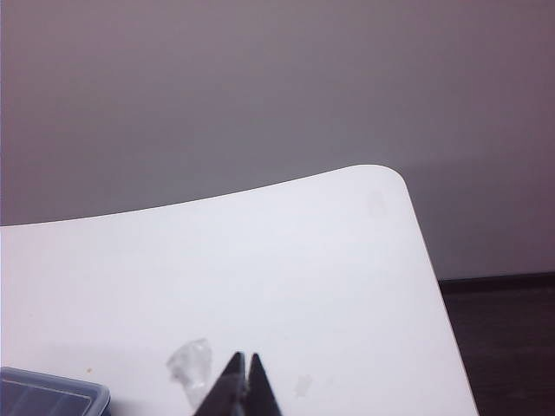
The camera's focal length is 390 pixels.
Question: does the tool need to go right to center on the tray at pixel (48, 400)
(Y/N)
Answer: N

Question: Would the gripper still be short of the tray at pixel (48, 400) after advancing 240 millimetres in the direction it points? (Y/N)
Answer: N

Question: How much higher or lower than the tool line is the tray at pixel (48, 400), as seen by the wrist camera? No need to be exact. Say it as you would aloud.
Answer: one hundred eighty-four millimetres down

